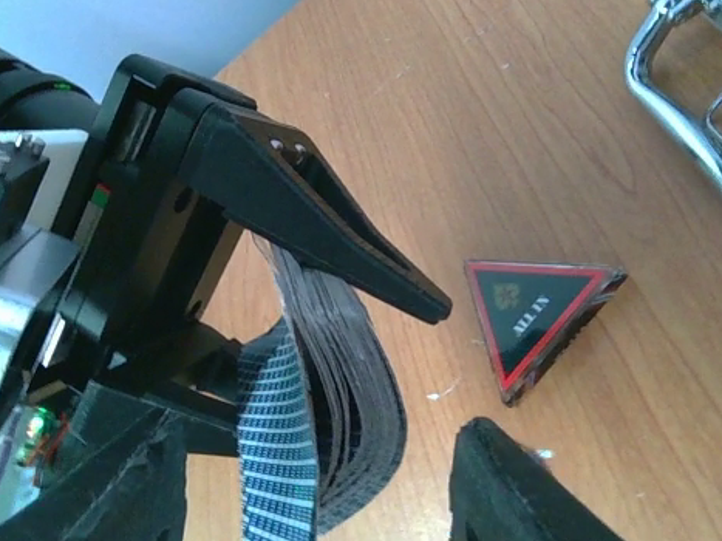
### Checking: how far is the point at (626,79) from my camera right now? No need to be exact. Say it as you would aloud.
Twenty-six centimetres

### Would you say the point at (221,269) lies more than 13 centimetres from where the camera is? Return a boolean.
True

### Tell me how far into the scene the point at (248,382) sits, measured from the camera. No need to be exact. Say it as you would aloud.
Eighteen centimetres

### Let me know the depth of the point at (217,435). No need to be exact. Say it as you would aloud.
Sixteen centimetres

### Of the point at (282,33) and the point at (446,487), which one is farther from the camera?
The point at (282,33)

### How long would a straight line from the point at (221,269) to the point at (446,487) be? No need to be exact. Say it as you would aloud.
Thirteen centimetres

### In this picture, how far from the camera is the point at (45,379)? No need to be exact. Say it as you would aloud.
Sixteen centimetres

